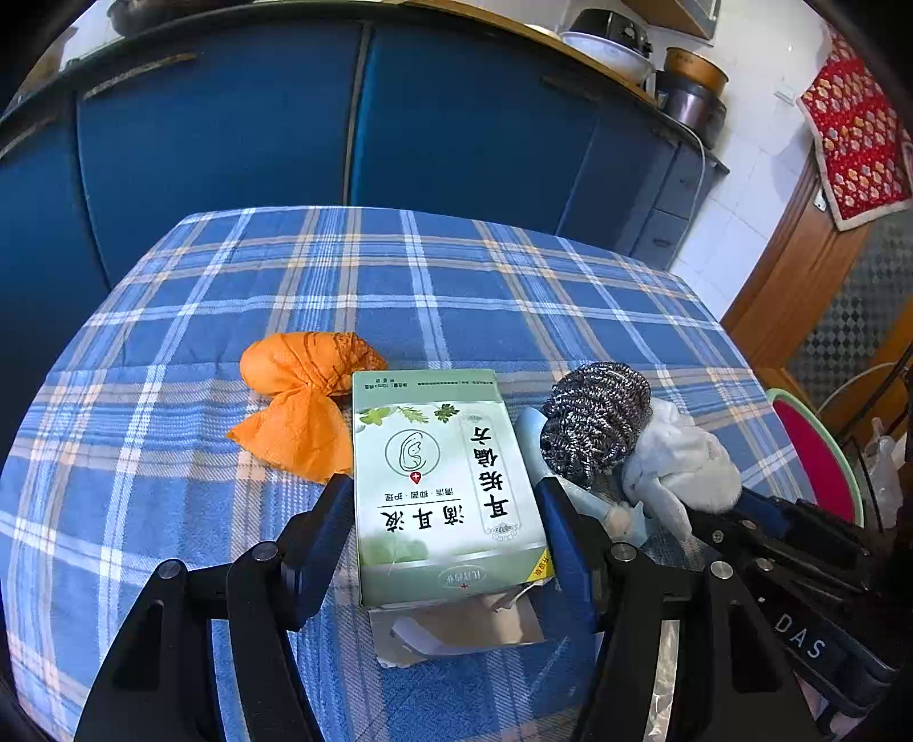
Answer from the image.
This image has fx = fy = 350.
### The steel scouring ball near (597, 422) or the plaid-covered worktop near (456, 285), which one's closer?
the steel scouring ball

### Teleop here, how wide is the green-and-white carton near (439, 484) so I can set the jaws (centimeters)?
about 5.5 centimeters

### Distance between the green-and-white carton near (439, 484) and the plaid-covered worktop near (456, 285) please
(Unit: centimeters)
about 15.5 centimeters

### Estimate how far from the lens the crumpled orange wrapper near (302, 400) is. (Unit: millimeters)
about 124 millimeters

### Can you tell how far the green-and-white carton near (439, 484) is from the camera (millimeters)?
about 106 millimeters

